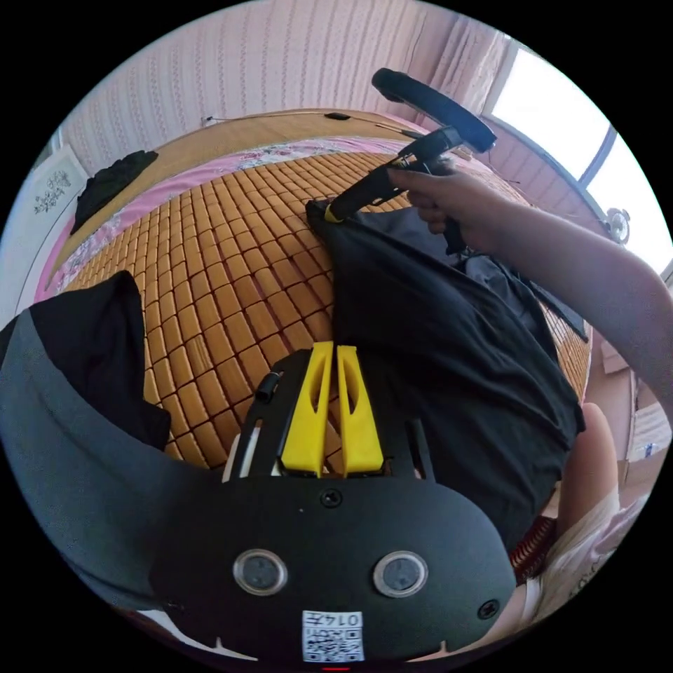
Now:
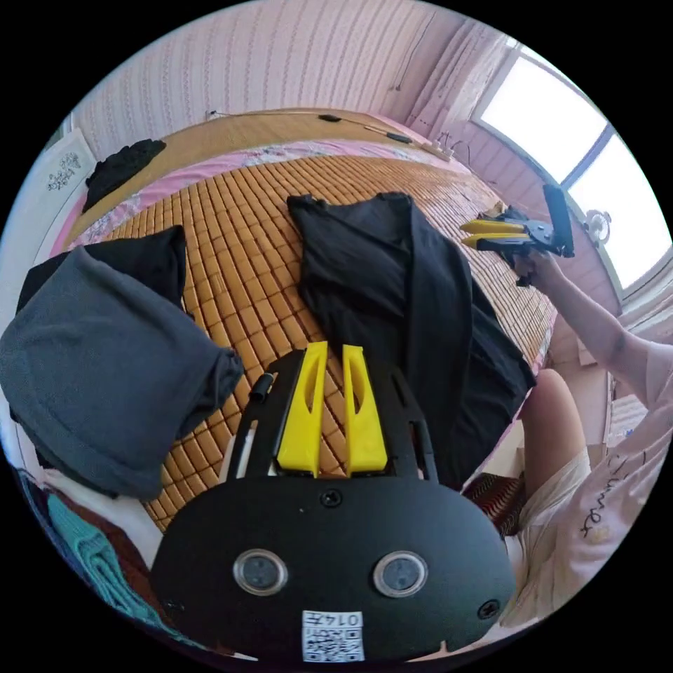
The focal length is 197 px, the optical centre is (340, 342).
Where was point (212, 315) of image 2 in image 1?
[195, 404]
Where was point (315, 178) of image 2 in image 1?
[331, 178]
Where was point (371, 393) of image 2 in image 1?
moved
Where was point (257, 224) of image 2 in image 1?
[254, 245]
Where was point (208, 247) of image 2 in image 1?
[185, 285]
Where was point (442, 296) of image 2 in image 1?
[514, 346]
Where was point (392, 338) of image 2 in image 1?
[460, 420]
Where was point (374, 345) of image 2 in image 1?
[438, 437]
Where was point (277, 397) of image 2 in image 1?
on the gripper
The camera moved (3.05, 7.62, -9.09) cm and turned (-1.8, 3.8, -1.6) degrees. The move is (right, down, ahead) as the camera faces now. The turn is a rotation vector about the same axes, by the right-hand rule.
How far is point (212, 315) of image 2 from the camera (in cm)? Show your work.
In image 1: (195, 404)
Lens distortion: too large to triangulate
Depth ≈ 21.6 cm
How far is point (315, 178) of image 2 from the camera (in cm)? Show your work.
In image 1: (331, 178)
Lens distortion: too large to triangulate
Depth ≈ 35.8 cm
